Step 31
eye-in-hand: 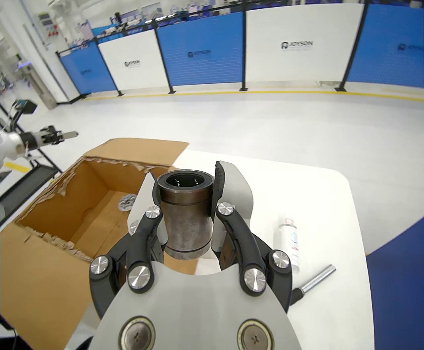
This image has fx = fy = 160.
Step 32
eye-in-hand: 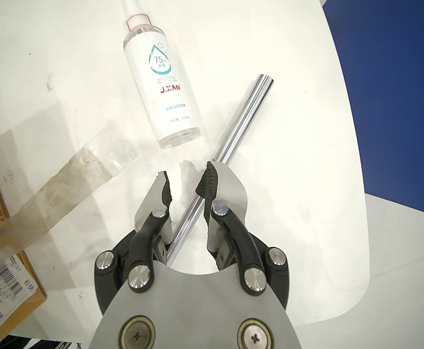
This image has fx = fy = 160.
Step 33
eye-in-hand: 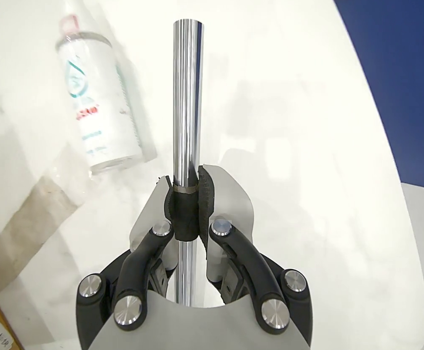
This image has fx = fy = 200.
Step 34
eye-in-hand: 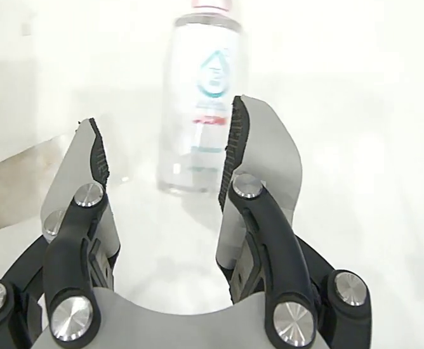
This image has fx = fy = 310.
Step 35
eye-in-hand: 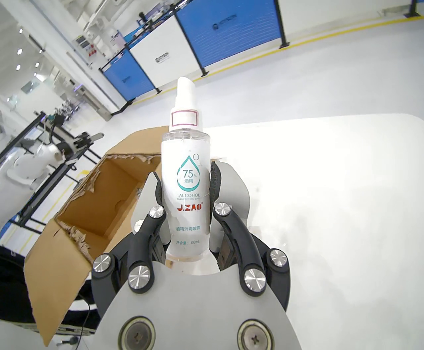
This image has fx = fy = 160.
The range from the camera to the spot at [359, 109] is 1058 mm.
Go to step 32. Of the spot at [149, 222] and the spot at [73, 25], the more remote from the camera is the spot at [73, 25].
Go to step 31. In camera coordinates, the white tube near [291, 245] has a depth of 325 mm.
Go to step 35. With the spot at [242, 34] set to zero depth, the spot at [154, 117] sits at 772 mm.
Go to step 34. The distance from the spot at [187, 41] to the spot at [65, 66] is 105 mm.
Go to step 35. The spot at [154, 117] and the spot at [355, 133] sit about 3145 mm from each other.
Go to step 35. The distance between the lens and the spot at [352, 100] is 1132 mm.
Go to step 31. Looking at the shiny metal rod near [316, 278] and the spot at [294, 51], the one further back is the spot at [294, 51].
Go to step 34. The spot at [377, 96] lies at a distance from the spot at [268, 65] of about 66 mm.
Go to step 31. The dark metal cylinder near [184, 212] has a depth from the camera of 112 mm.
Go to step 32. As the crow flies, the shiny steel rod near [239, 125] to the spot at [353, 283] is 223 mm.
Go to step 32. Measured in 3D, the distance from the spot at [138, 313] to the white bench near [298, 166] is 167 mm.
